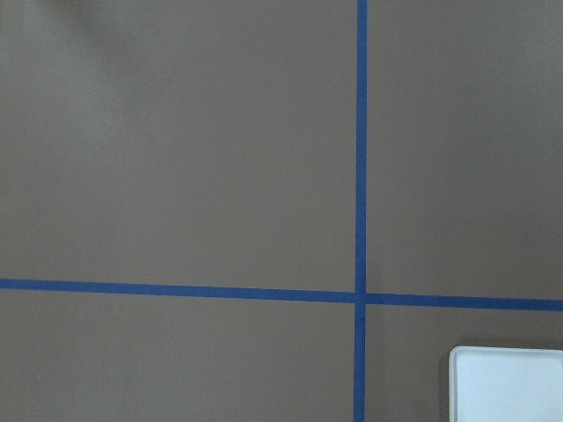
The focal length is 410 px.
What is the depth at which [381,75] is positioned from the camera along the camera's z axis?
16.01 inches

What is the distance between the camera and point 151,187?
411 millimetres

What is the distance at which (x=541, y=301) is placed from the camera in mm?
367

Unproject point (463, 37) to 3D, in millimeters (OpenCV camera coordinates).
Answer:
(180, -175, 405)

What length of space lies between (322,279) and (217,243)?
0.107 metres

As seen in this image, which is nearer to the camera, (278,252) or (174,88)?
(278,252)

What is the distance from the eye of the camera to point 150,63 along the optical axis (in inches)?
16.89

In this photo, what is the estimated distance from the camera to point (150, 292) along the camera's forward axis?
0.397 meters

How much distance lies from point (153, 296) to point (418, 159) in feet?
0.943

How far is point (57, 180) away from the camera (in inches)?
16.55

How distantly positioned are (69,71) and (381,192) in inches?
13.77

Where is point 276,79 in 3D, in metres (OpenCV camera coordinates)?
(-0.005, -0.136, 0.415)

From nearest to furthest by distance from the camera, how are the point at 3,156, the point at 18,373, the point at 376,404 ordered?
the point at 376,404, the point at 18,373, the point at 3,156

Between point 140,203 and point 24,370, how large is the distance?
0.197 metres

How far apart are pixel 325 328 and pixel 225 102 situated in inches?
9.58

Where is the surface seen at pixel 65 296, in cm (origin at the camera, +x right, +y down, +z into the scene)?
(-21.4, 8.2, 40.4)

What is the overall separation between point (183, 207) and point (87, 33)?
22.1 centimetres

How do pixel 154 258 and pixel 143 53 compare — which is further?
pixel 143 53

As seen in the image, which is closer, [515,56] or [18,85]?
[515,56]

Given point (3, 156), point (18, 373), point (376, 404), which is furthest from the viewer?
point (3, 156)

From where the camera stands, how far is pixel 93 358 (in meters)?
0.393

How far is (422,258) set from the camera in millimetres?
380

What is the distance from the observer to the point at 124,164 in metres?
0.417
